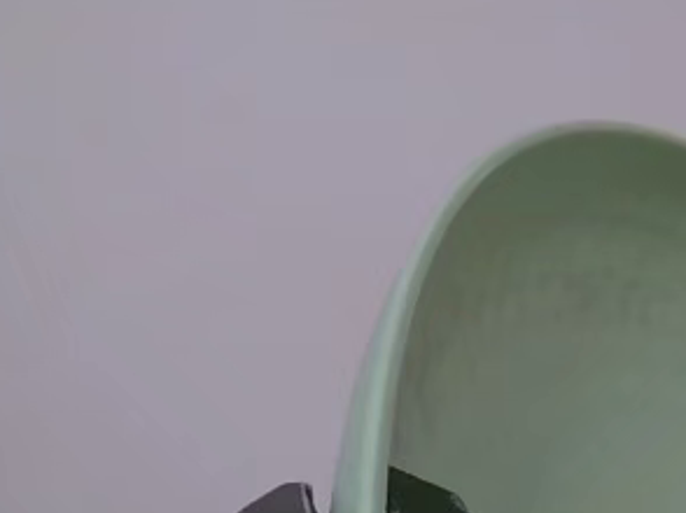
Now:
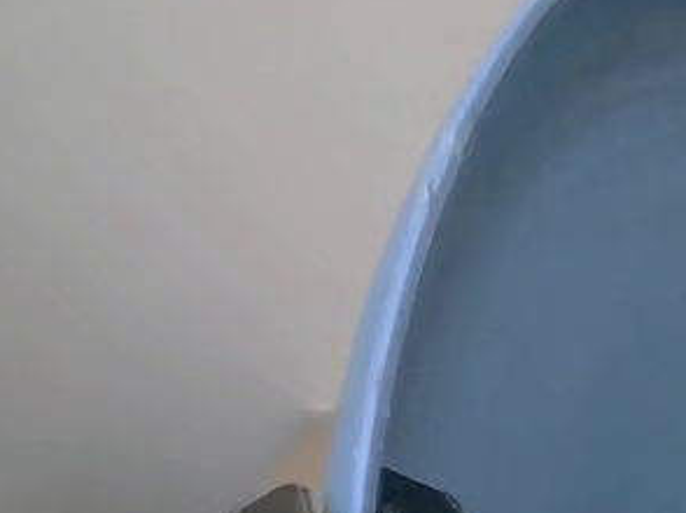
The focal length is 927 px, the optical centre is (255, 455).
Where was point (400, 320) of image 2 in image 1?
moved
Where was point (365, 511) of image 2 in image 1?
moved
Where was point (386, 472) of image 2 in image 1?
on the gripper
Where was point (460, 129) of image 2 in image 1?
moved
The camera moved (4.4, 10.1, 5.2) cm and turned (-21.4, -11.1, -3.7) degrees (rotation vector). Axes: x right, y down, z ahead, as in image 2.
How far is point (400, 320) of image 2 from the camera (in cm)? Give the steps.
Same point in image 1: it moved, so can't triangulate
Depth by eye ~ 8.6 cm
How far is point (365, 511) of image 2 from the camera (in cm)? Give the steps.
Same point in image 1: it moved, so can't triangulate
Depth by eye ~ 8.1 cm
